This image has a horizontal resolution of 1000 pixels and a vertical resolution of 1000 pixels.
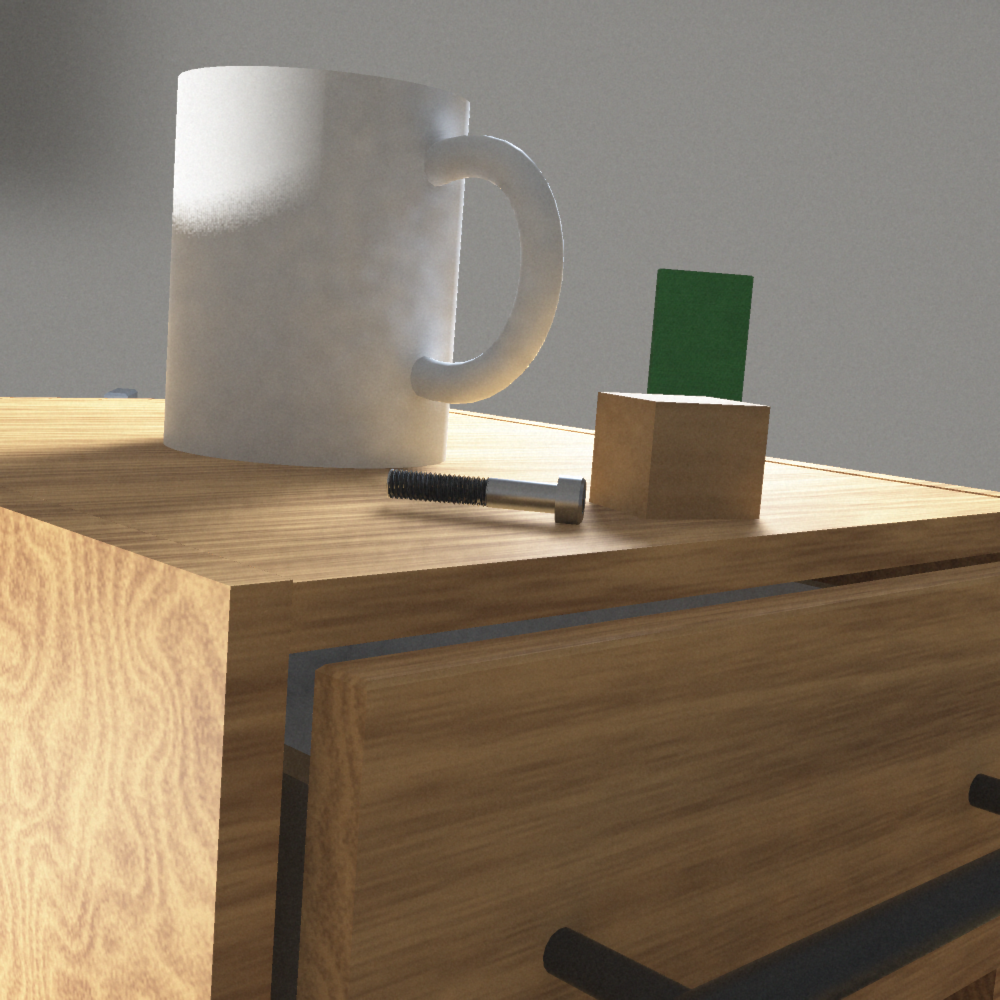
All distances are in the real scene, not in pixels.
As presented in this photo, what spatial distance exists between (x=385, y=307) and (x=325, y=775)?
0.156m

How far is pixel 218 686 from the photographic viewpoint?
0.190 metres

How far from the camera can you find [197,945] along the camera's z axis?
0.646 ft

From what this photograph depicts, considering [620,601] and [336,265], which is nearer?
[620,601]

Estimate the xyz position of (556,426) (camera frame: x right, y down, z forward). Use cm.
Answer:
(2.0, -2.6, 49.6)

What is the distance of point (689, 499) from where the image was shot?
286 millimetres

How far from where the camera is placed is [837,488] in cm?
36.6

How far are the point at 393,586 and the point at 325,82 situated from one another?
0.155 meters

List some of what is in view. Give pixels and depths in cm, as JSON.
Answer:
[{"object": "block", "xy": [679, 456], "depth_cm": 28.4}, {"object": "bolt", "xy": [494, 493], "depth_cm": 26.7}]

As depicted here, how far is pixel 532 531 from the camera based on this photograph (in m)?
0.256

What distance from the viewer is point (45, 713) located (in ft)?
0.748

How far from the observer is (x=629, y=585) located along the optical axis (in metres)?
0.246

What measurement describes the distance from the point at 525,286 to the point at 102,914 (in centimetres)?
16.6

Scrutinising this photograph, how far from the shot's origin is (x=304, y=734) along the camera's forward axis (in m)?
0.493

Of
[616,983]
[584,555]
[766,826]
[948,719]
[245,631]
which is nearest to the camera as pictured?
[245,631]

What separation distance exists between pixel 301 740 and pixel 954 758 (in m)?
0.243

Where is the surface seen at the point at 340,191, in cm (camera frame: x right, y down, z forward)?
(-3.7, -7.1, 32.1)

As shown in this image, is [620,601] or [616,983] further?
[620,601]
